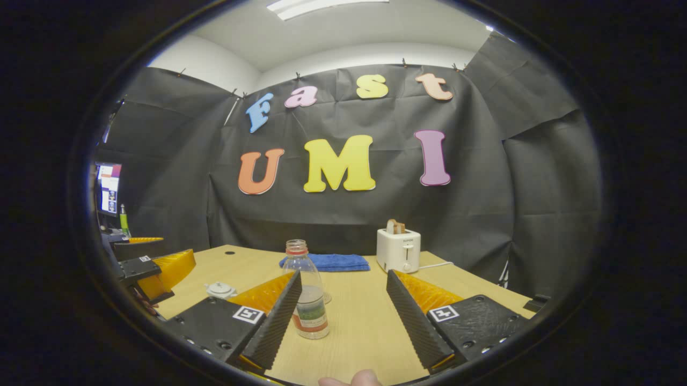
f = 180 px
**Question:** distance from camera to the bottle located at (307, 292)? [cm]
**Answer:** 21.0 cm

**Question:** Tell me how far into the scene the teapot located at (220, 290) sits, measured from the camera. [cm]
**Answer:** 25.2 cm

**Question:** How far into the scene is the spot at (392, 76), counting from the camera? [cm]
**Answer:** 90.7 cm

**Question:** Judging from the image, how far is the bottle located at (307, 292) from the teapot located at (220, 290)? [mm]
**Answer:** 244 mm

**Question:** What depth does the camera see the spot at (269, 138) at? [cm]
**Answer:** 98.7 cm

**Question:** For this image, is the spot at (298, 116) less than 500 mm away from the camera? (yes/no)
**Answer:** no

